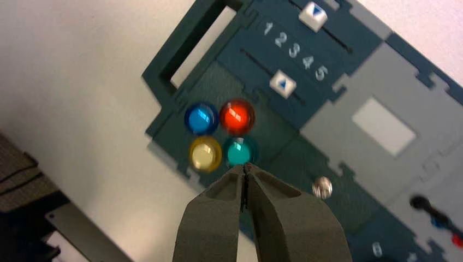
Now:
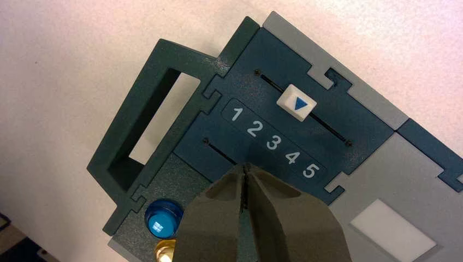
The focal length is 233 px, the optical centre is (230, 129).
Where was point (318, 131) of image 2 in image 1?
[327, 41]
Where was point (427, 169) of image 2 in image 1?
[407, 71]
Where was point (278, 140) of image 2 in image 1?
[297, 48]
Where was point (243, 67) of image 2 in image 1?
out of view
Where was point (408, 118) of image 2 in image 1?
[393, 32]
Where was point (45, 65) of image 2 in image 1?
[101, 20]
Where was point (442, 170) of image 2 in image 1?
[418, 71]
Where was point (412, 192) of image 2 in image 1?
[397, 90]
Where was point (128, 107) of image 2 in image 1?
[184, 24]
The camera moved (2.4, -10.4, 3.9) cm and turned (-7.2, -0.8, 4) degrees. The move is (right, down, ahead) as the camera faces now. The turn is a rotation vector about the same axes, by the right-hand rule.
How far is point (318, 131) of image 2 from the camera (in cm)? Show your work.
Match in image 1: (327, 41)
Lens distortion: small
Without the rotation = (327, 41) rotated by (7.2, 0.8, -4) degrees = (329, -2)
Shift in y = -2 - 131 = -133 px
Pixels from centre = -2 - 129 = -131 px
Depth = (focal length · move down - pixels from centre · move ahead) / shift = (233 · (-10.4) - (-131) · 3.9) / (-133) = (-2423.2 - (-510.9)) / (-133) = -1912.3 / (-133) = 14.4 cm
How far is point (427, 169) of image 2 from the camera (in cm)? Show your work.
Match in image 1: (407, 71)
Lens distortion: small
Without the rotation = (407, 71) rotated by (7.2, 0.8, -4) degrees = (414, 25)
Shift in y = 25 - 169 = -144 px
Pixels from centre = 25 - 129 = -104 px
Depth = (focal length · move down - pixels from centre · move ahead) / shift = (233 · (-10.4) - (-104) · 3.9) / (-144) = (-2423.2 - (-405.6)) / (-144) = -2017.6 / (-144) = 14.0 cm
